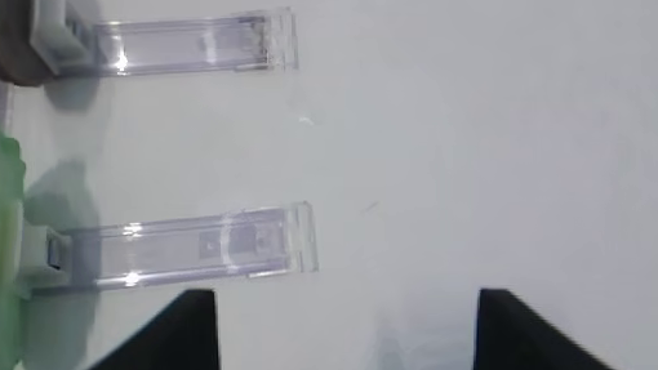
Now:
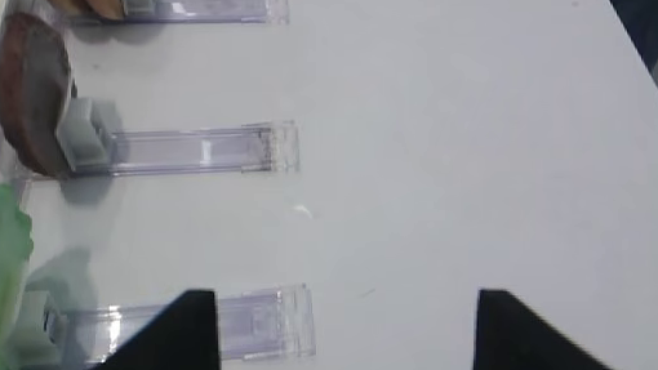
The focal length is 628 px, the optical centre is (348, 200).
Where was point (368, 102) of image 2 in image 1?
out of view
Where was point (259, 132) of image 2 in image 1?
[252, 21]
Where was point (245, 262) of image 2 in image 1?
[245, 175]
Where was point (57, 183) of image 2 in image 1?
[41, 87]
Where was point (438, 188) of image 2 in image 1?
[445, 87]
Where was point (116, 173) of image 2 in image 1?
[102, 74]
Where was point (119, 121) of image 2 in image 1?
[98, 9]
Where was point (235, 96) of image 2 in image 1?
out of view
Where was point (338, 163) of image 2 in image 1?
[339, 58]
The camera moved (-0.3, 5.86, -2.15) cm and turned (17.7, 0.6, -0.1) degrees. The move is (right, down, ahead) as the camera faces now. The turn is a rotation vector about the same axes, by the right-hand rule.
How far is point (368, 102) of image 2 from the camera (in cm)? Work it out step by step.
In image 1: out of view, so can't triangulate
Depth ≈ 44.8 cm
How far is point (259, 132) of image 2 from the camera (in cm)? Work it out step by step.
In image 1: (252, 21)
Lens distortion: small
Without the rotation = (252, 21) rotated by (-17.7, -0.6, 0.1) degrees = (249, 219)
Parallax in y = 219 - 132 = 87 px
Pixels from centre = 219 - 200 = 19 px
Depth = (focal length × move down - pixels from centre × move ahead) / parallax = (628 × 5.86 - 19 × (-2.15)) / 87 = (3680.08 - (-40.85)) / 87 = 3720.93 / 87 = 42.8 cm
